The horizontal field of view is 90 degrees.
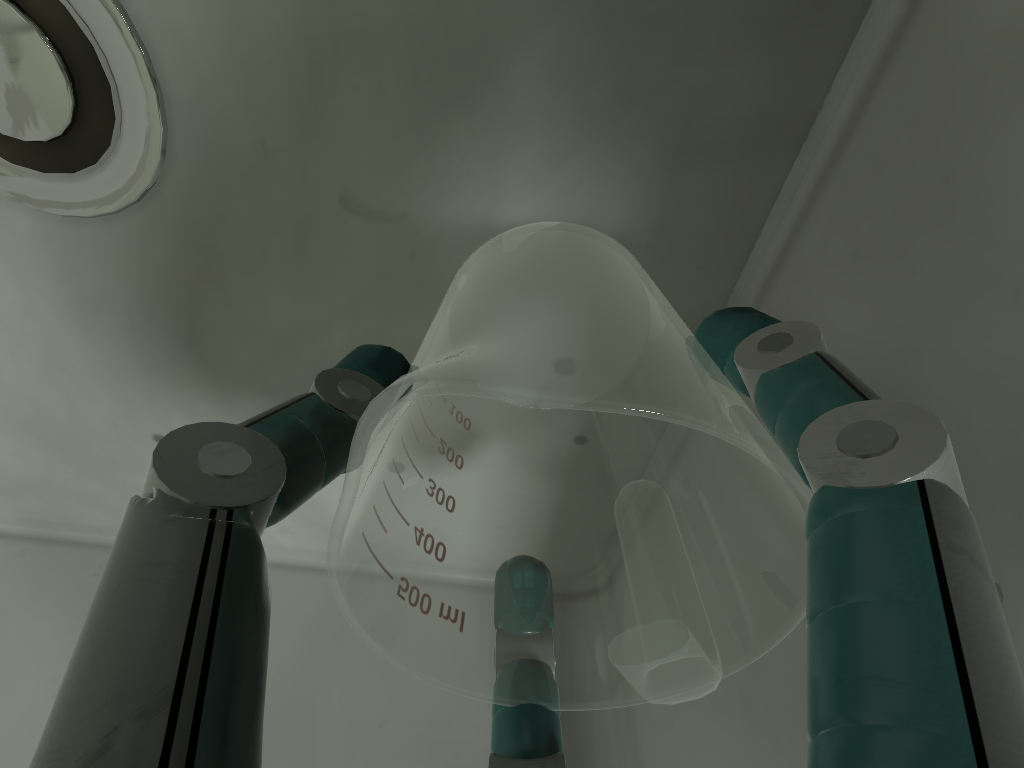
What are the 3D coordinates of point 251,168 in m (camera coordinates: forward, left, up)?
(0.167, 0.085, 0.071)

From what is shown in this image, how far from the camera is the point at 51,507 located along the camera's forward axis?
0.289 metres

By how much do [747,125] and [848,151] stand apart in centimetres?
2.9

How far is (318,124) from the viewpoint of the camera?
15.8 centimetres

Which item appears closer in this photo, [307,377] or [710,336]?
[710,336]

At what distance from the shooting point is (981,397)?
105mm

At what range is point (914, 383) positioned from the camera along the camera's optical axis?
4.73 inches

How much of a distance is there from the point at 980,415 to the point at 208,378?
10.22 inches

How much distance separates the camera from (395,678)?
0.275 metres

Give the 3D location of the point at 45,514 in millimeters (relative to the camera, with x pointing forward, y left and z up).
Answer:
(294, 269, -75)

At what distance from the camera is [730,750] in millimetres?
176

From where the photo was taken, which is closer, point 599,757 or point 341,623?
point 599,757

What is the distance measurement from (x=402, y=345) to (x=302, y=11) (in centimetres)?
11.2

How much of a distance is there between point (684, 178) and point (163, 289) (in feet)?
0.641

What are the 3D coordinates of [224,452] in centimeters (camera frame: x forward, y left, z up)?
(7.5, 4.2, -1.0)

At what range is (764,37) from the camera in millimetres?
141

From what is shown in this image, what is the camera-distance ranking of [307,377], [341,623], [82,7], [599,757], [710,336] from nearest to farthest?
1. [710,336]
2. [82,7]
3. [307,377]
4. [599,757]
5. [341,623]

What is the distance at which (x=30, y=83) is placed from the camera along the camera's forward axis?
0.151 meters

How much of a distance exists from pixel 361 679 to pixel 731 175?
29.1cm

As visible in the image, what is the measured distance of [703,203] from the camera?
17.0 cm

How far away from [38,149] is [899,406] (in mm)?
241

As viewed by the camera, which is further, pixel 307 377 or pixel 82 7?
pixel 307 377

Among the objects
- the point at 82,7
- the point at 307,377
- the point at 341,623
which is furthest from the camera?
the point at 341,623
